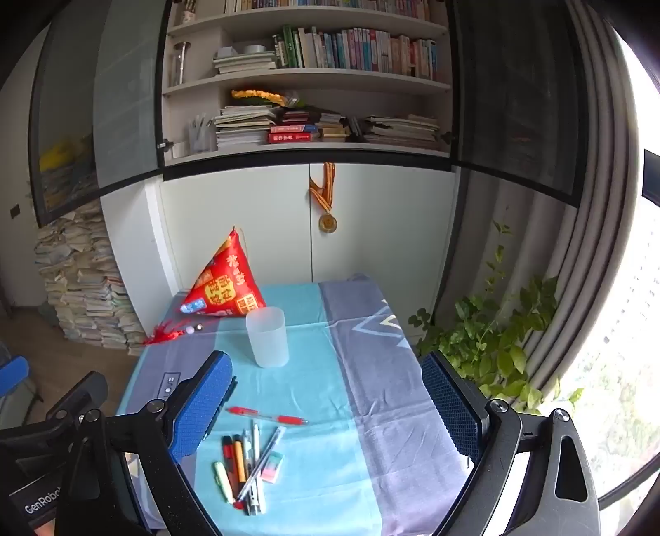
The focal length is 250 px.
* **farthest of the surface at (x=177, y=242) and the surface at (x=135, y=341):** the surface at (x=135, y=341)
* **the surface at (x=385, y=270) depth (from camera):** 0.960m
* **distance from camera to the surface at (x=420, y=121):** 0.778m
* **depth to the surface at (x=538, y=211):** 0.499m
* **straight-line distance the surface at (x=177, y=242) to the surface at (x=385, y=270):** 0.792m
